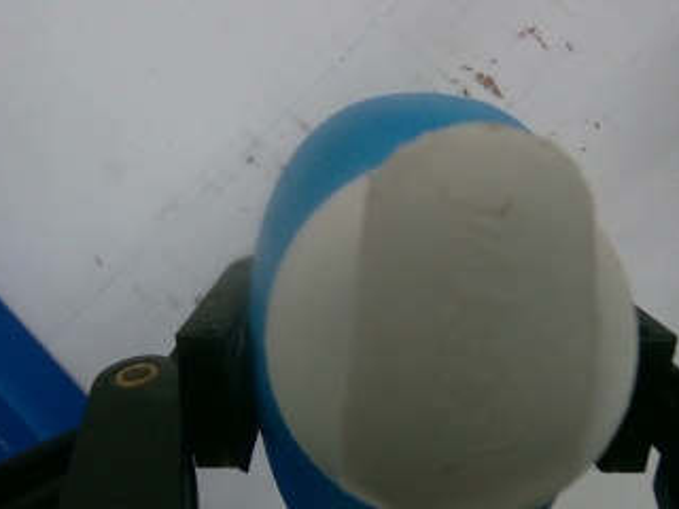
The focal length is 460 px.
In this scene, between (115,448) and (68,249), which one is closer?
(115,448)

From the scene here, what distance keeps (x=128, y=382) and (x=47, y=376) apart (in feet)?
0.643

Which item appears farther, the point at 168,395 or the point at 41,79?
the point at 41,79

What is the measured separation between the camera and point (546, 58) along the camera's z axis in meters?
0.225

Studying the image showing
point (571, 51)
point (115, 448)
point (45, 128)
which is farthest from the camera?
point (45, 128)

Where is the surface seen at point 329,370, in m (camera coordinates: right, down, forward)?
(-0.001, 0.015, 0.060)

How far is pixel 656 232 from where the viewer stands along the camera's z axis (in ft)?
0.714

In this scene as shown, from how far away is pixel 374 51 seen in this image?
23.2cm

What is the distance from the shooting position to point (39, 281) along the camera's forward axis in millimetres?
244

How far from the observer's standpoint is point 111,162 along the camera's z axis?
0.242 metres

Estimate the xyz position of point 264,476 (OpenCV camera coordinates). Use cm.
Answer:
(-3.7, 11.1, 23.0)

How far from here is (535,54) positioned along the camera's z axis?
0.225 m

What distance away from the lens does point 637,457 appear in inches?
3.00

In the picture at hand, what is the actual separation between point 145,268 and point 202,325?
0.180 metres

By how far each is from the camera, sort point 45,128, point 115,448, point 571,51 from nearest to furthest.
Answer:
point 115,448, point 571,51, point 45,128

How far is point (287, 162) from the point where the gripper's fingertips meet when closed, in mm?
136

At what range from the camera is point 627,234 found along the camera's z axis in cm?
21.9

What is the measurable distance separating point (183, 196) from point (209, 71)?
0.216 feet

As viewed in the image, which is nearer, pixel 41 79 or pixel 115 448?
pixel 115 448

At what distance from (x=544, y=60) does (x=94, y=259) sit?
0.819 ft

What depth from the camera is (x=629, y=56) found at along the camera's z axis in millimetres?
221

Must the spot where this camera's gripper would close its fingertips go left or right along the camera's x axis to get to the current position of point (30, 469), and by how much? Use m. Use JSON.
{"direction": "left", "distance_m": 0.056}

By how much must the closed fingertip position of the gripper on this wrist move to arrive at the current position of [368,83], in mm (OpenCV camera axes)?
(1, -94, 119)

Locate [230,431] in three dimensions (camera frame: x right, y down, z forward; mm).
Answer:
(-18, 28, 75)

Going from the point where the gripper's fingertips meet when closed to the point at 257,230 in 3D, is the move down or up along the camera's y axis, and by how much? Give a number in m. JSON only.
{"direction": "up", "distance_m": 0.020}

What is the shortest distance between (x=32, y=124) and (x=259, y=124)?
12.1 centimetres
